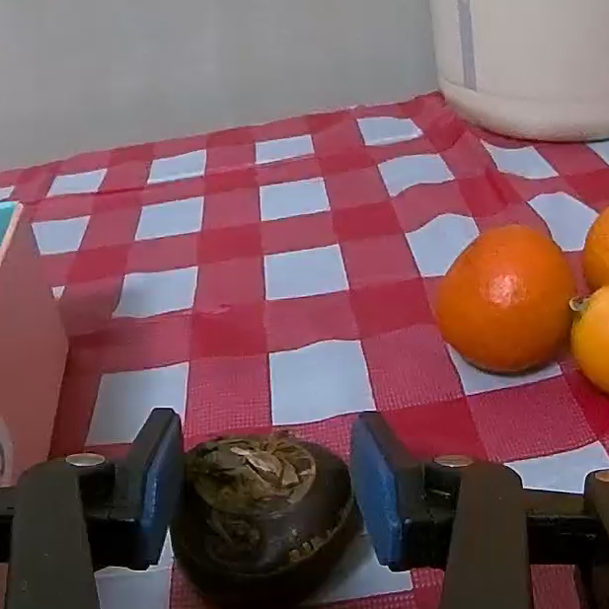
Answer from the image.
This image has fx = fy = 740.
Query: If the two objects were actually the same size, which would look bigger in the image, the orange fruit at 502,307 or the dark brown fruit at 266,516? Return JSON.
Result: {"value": "the dark brown fruit"}
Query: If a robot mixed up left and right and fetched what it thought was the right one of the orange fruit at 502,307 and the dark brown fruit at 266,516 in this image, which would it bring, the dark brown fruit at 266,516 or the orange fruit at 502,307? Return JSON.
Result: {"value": "the dark brown fruit"}
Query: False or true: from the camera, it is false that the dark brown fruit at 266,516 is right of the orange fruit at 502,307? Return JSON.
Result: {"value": "true"}
